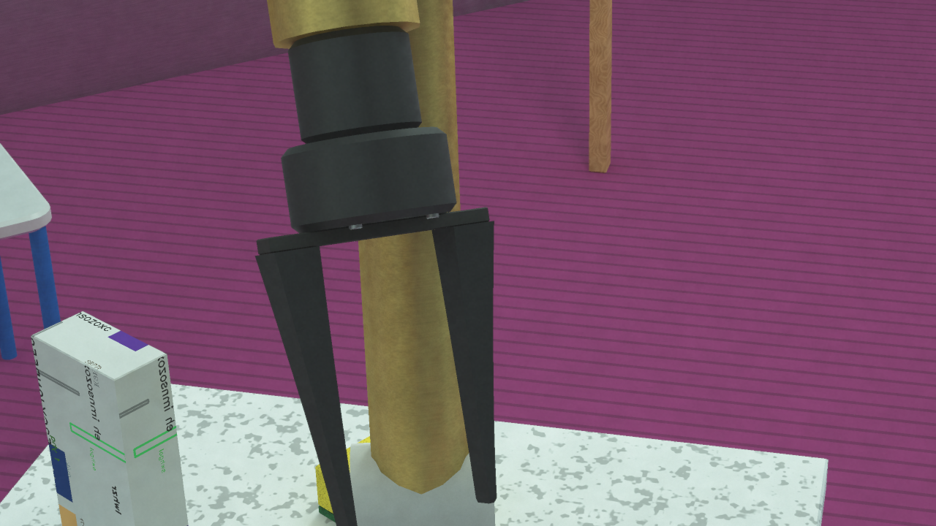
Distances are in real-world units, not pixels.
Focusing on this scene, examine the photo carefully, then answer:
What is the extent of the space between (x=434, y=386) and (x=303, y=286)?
33.9 centimetres

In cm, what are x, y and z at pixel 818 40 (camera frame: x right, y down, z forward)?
(90.7, -57.6, 462.4)

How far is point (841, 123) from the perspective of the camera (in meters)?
4.152

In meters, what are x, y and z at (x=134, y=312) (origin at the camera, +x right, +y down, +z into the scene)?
(-0.643, 0.095, 3.449)

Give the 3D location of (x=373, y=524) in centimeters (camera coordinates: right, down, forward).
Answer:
(-5.4, 15.0, 102.7)

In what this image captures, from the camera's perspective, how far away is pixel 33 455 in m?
3.018

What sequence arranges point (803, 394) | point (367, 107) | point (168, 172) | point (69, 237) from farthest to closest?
1. point (168, 172)
2. point (69, 237)
3. point (803, 394)
4. point (367, 107)

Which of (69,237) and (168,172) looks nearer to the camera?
(69,237)

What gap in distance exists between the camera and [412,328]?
0.990 metres

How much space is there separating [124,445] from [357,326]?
87.28 inches

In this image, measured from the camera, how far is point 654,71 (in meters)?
4.465

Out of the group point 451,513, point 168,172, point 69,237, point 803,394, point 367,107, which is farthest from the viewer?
point 168,172

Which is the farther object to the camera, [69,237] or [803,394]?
[69,237]

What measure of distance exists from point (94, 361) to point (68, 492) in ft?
0.422

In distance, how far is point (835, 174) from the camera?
390.8 centimetres

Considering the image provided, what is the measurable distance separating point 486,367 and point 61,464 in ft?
1.952

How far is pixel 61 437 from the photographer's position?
47.77 inches

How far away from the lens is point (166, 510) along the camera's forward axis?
1207mm

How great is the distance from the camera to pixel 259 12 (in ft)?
14.986

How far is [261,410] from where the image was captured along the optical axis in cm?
140.5

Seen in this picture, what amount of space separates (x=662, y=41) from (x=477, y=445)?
4020 mm

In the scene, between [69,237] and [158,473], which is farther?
[69,237]

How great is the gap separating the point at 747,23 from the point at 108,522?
376.5 cm
